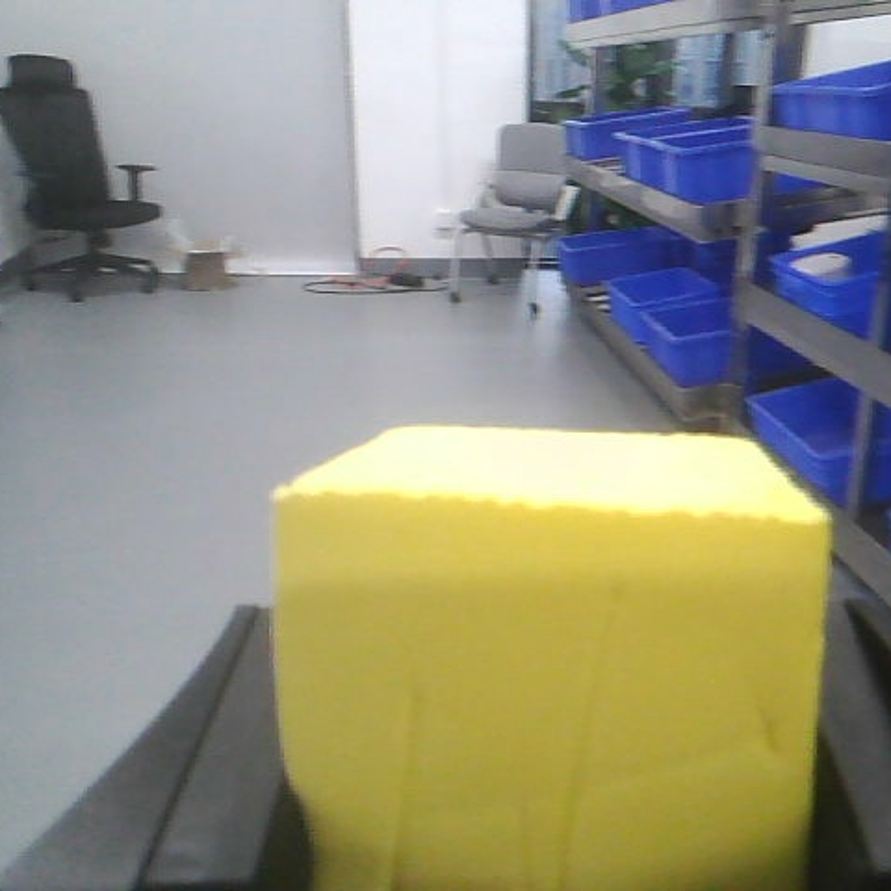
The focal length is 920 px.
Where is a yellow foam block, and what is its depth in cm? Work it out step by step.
Position in the image: (552, 633)
Endpoints: (275, 658), (823, 658)
Apparent size = 823 - 275 = 548 px
Actual size: about 4.6 cm
Distance = focal length * actual size / apparent size = 920 * 4.6 / 548 = 7.7 cm
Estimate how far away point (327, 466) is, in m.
0.082
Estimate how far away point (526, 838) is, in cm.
8.0
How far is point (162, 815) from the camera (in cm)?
7.5
